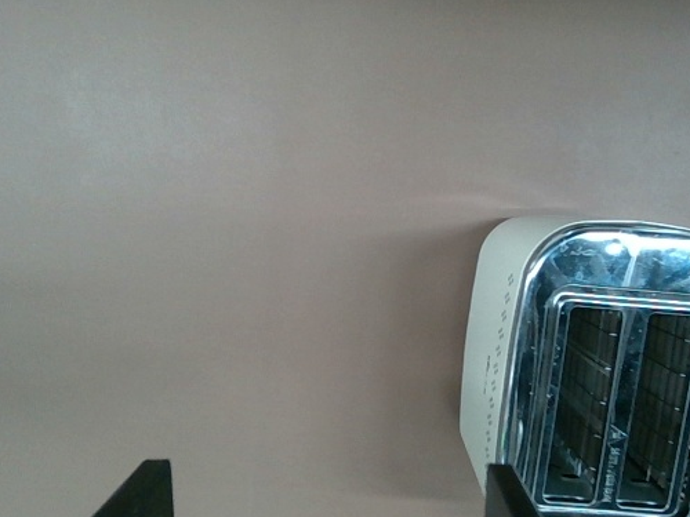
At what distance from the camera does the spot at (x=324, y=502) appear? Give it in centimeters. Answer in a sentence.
Relative to the camera, the spot at (x=324, y=502) sits at a depth of 55 cm.
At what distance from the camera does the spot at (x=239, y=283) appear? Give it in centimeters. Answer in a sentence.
Relative to the camera, the spot at (x=239, y=283) sits at a depth of 53 cm.
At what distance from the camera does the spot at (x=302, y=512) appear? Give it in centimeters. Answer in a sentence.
Relative to the camera, the spot at (x=302, y=512) sits at a depth of 55 cm.
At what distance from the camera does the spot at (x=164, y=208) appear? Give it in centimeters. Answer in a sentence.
Relative to the camera, the spot at (x=164, y=208) sits at a depth of 53 cm.
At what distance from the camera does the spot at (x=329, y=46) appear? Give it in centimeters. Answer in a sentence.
Relative to the camera, the spot at (x=329, y=46) sits at a depth of 51 cm.
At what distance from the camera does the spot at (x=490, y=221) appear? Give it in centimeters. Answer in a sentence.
Relative to the camera, the spot at (x=490, y=221) sits at a depth of 51 cm.
